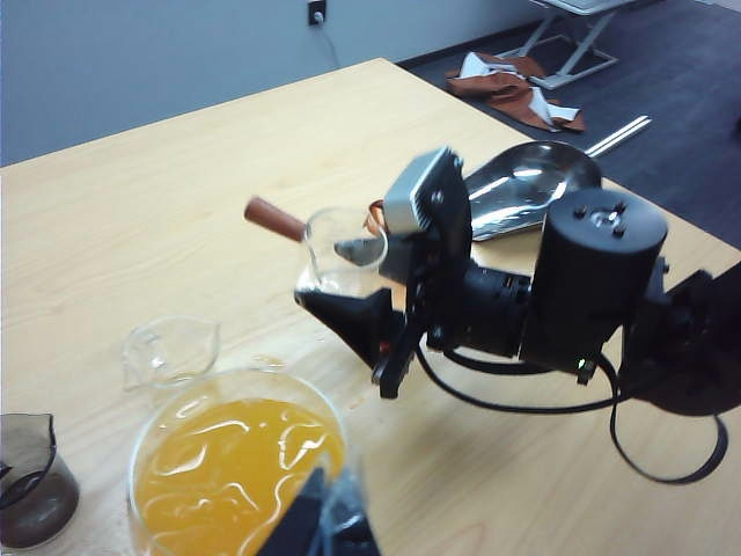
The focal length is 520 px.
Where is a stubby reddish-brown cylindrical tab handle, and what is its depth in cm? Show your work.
Location: (261, 213)
Edges: (246, 205), (304, 230)
Size in pixels = sqrt((304 - 246)^2 + (230 - 205)^2) = 63 px
Actual size: about 4.2 cm
Depth = focal length * actual size / size in pixels = 520 * 4.2 / 63 = 34.7 cm
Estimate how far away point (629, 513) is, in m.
0.37
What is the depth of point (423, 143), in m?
0.69
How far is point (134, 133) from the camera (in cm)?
63.4
